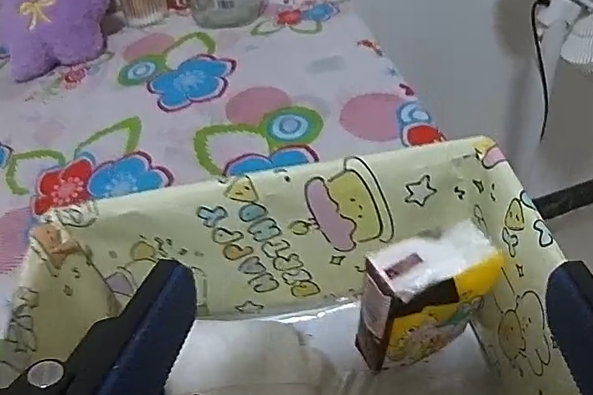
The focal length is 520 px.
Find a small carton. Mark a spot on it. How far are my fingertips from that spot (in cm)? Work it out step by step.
Where the fingertips would meet: at (374, 272), depth ≈ 12.9 cm
Small carton: at (423, 310), depth ≈ 18.3 cm
Ahead = object depth − fingertip depth = 18.3 − 12.9 = 5.4 cm
Right of the fingertips ≈ 1.9 cm
Down from the fingertips ≈ 3.0 cm
Straight-line distance = √(ahead² + right² + down²) = √(5.4² + 1.9² + 3.0²) = 6.5 cm
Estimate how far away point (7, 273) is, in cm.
27.4
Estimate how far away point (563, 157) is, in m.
1.081
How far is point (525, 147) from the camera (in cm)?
101.2
